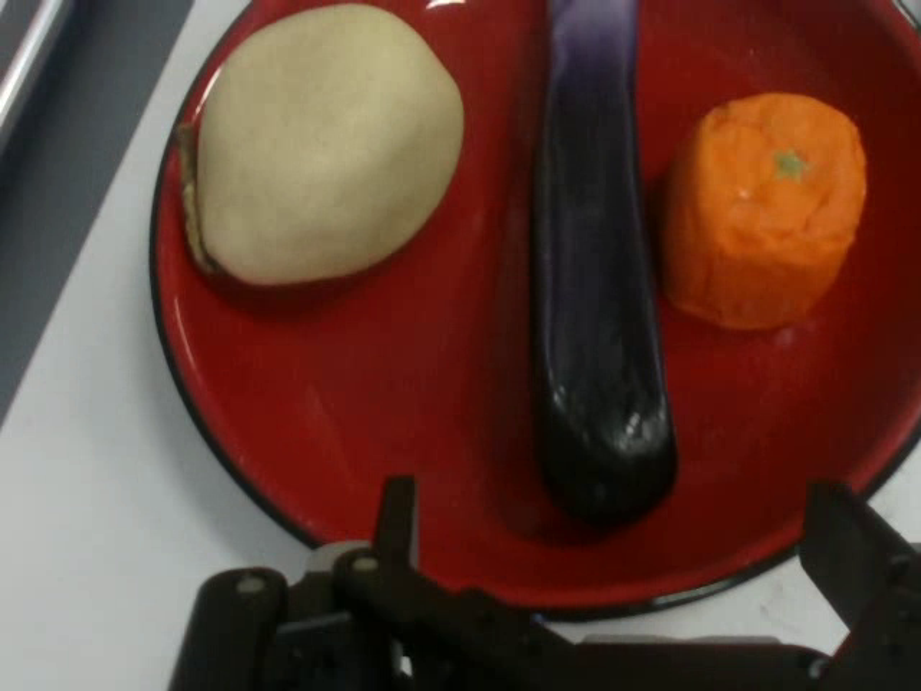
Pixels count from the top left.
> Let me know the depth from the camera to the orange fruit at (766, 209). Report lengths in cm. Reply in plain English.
In camera coordinates, the orange fruit at (766, 209) has a depth of 22.6 cm.
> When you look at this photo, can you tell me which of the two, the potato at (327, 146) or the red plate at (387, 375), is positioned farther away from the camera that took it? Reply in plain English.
Looking at the potato at (327, 146) and the red plate at (387, 375), the one further back is the red plate.
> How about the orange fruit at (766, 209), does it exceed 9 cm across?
no
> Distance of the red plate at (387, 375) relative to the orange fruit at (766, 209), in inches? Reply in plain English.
Going straight from the orange fruit at (766, 209) to the red plate at (387, 375) covers 4.9 in.
